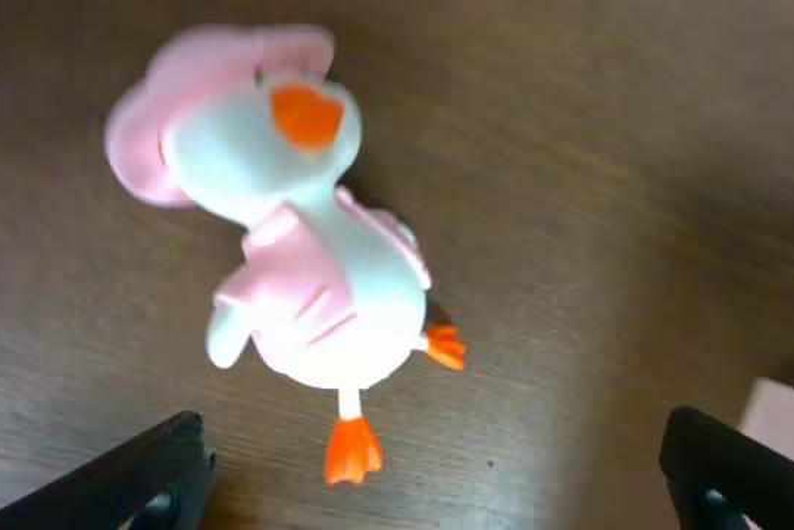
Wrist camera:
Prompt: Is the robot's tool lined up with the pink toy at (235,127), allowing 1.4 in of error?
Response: No

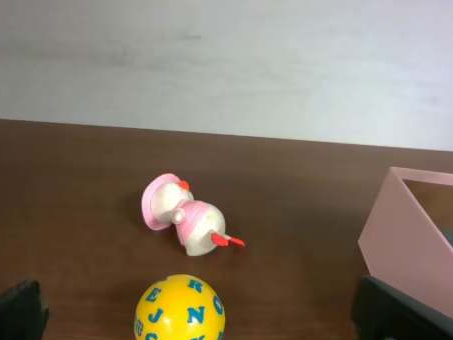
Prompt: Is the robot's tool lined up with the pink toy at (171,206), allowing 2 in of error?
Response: No

